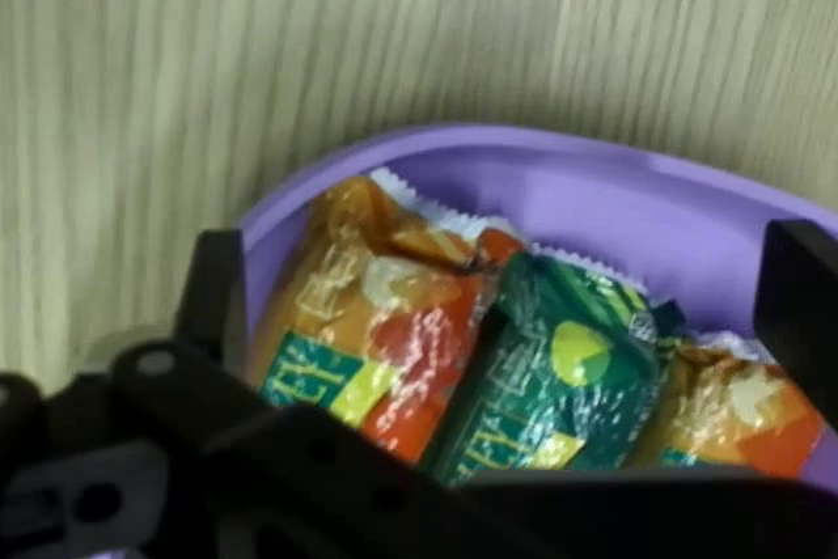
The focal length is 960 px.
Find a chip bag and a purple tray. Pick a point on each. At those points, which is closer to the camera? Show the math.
Chip bag: at (555, 403), depth ≈ 20.0 cm
Purple tray: at (655, 214), depth ≈ 22.3 cm
Compare the depths: 20.0 < 22.3
Closer to the camera: chip bag
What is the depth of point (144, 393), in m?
0.110
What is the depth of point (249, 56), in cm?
19.6
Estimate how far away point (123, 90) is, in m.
0.192
